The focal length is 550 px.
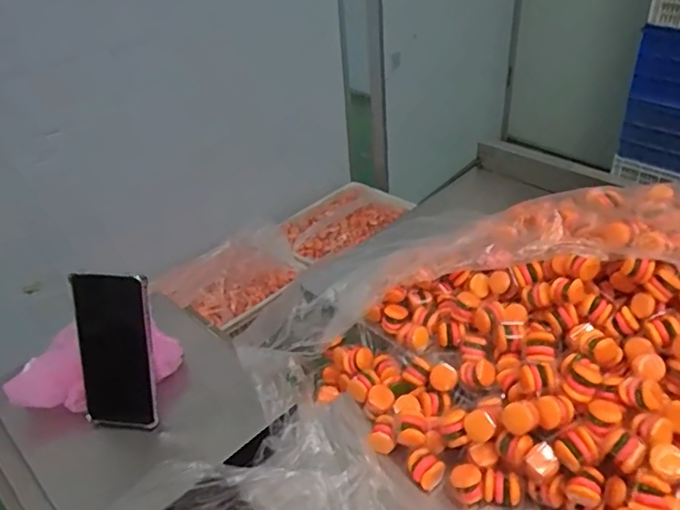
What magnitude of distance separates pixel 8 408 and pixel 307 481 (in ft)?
1.15

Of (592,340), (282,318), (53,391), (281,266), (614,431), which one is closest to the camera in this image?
(614,431)

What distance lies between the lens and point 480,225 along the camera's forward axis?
68.9 cm

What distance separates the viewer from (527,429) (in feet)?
1.64

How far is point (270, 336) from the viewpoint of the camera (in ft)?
2.35

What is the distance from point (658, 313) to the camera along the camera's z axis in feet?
1.84

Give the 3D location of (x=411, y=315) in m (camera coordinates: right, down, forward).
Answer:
(0.088, 0.073, 0.657)

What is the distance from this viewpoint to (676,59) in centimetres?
181.1

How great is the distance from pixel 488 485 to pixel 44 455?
473mm

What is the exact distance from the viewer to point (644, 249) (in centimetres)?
56.5

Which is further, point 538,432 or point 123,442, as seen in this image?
point 123,442

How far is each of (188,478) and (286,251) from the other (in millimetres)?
1240

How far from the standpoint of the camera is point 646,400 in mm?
492

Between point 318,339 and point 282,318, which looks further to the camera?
point 282,318

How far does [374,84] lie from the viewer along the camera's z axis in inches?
77.39

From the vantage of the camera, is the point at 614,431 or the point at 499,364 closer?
the point at 614,431

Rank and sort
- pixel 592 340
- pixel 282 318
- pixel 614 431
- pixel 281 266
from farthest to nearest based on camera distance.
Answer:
pixel 281 266 > pixel 282 318 > pixel 592 340 > pixel 614 431

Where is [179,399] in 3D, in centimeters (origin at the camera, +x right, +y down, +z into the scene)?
(-18.3, 16.6, 64.1)

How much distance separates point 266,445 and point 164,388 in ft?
0.48

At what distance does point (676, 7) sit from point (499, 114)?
979 mm

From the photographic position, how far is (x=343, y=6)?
1953 millimetres

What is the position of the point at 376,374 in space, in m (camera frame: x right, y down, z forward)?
(0.043, 0.137, 0.624)

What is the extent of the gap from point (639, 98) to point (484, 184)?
136.9cm
